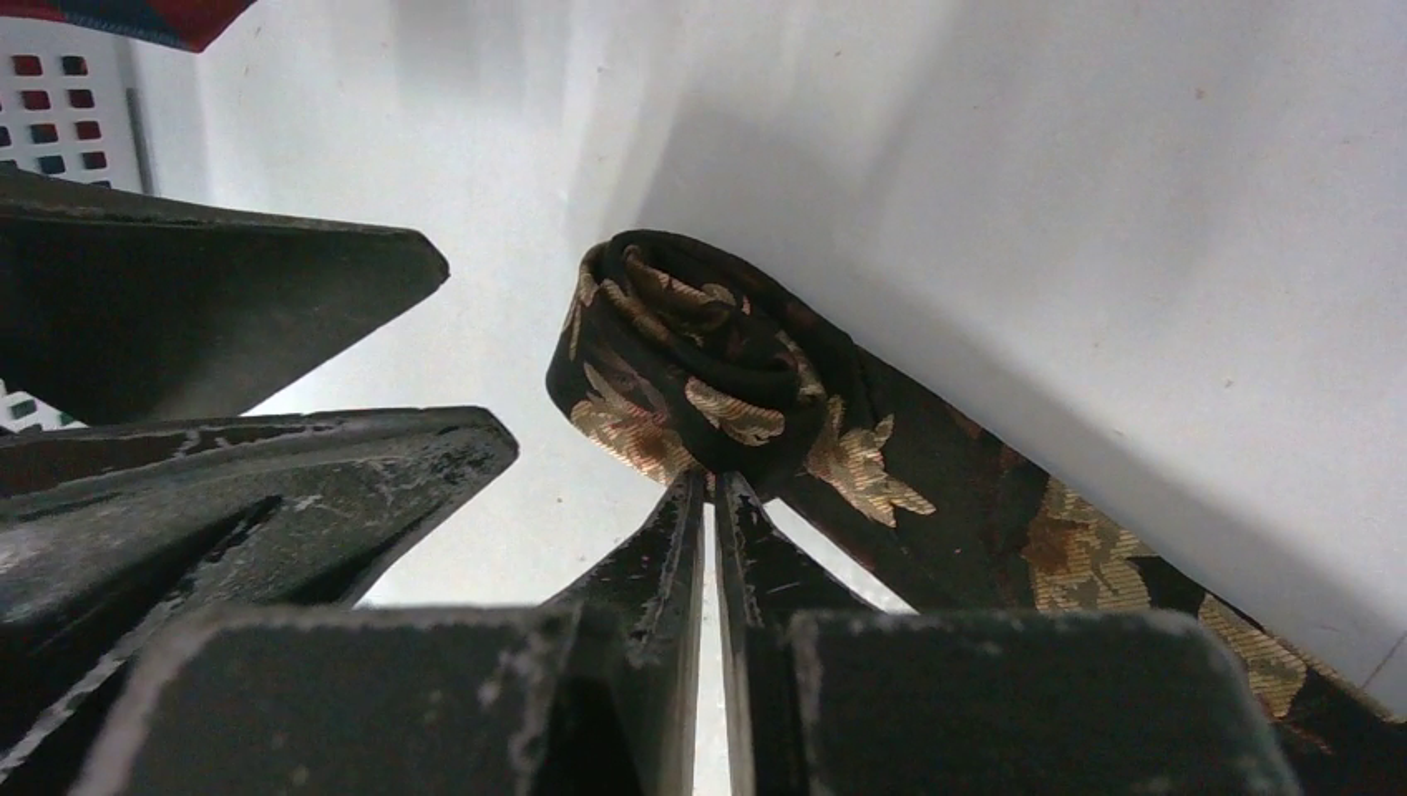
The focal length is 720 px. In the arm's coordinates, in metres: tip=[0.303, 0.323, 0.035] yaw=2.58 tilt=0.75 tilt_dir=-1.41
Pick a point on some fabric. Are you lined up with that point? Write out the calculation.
Fabric: pixel (705, 377)
Where the gripper would land if lowered straight down: (766, 440)
Offset right in the picture ≈ 0.005 m (measured parallel to the ground, though from here the point appears left of the landing spot)
Offset up in the picture ≈ 0.027 m
Picture right, in the arm's axes = (cos(yaw), sin(yaw)) = (cos(2.58), sin(2.58)) = (-0.846, 0.533)
Picture up, in the arm's axes = (-sin(yaw), cos(yaw)) = (-0.533, -0.846)
Move = offset right × picture right + offset up × picture up = 0.005 × (-0.846, 0.533) + 0.027 × (-0.533, -0.846) = (-0.019, -0.020) m
Target = tip + move = (0.303, 0.323) + (-0.019, -0.020) = (0.284, 0.303) m
Distance to move = √((-0.019)² + (-0.020)²) = 0.028 m
Lined up (within 0.02 m)? 0.028 ≥ 0.02, so no
